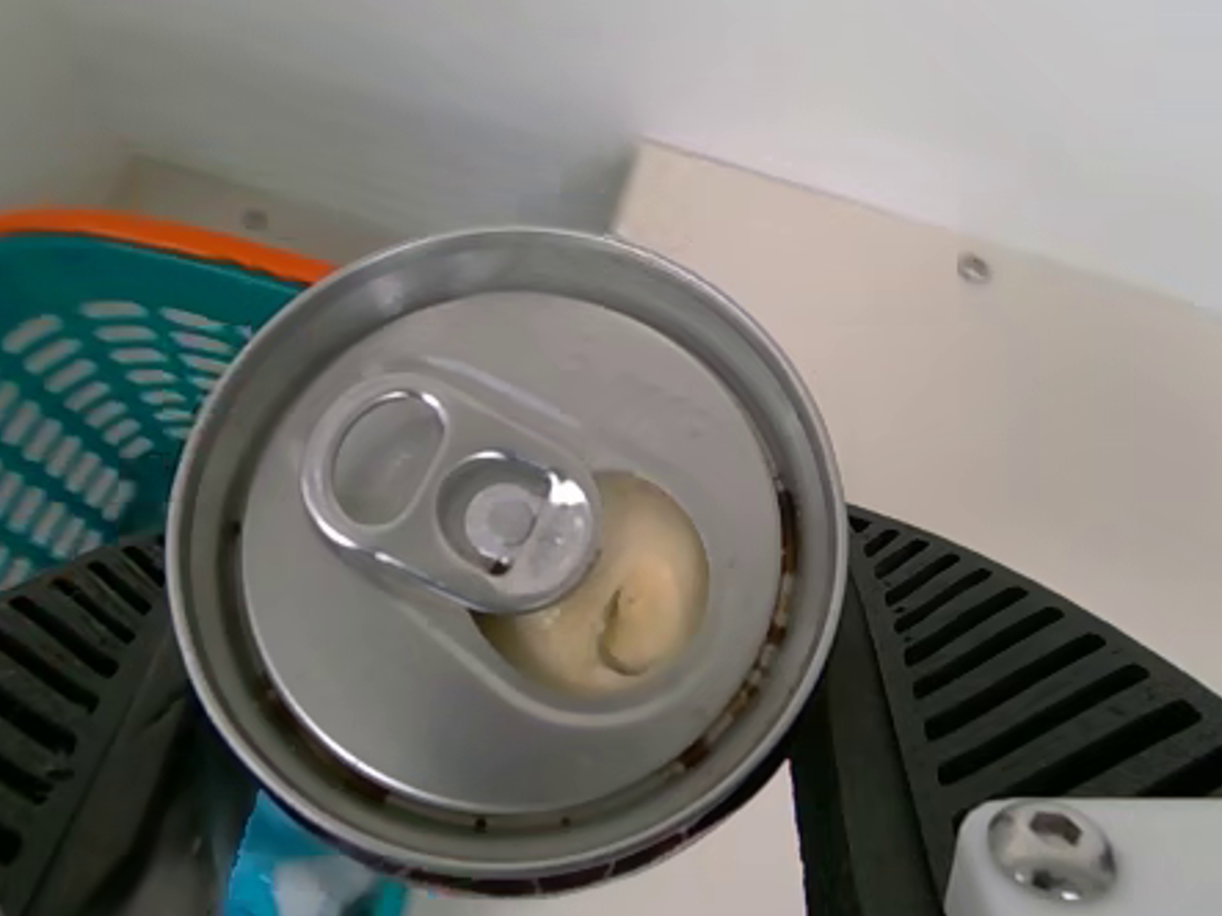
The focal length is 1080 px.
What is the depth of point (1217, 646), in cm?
46.1
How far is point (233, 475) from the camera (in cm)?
10.5
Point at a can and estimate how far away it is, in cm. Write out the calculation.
Position in the image: (508, 533)
Opposite edges: (169, 561), (845, 561)
Span in pixels = 845 - 169 = 676 px
Physical span ~ 6.3 cm
Depth = focal length * physical span / span in pixels = 1080 * 6.3 / 676 = 10.1 cm
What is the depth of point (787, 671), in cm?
9.9
